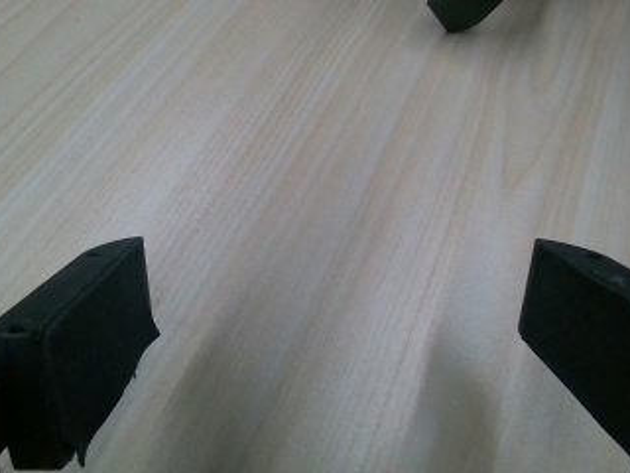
What is the distance between the spot at pixel column 8, row 182 and the spot at pixel column 601, row 127, measured point to point, in cm?
20.8 centimetres
distance from camera to the spot at pixel column 487, row 30, in cm?
18.3 centimetres
For this image, is the spot at pixel column 501, row 24 less than 36 centimetres away from the camera?
yes
Need to know the nearer one: the spot at pixel column 223, row 42 or the spot at pixel column 434, row 270.
the spot at pixel column 434, row 270
